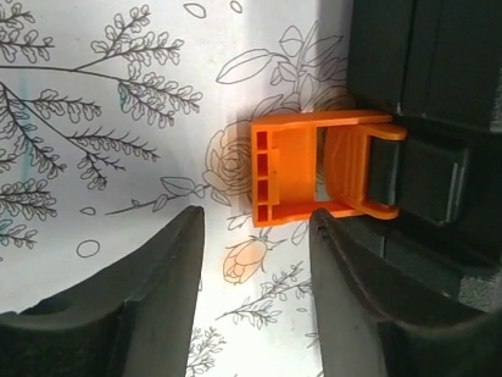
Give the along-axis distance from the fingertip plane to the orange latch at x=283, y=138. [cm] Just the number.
2.3
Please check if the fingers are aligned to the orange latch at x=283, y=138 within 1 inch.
yes
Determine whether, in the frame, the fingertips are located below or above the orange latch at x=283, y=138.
below
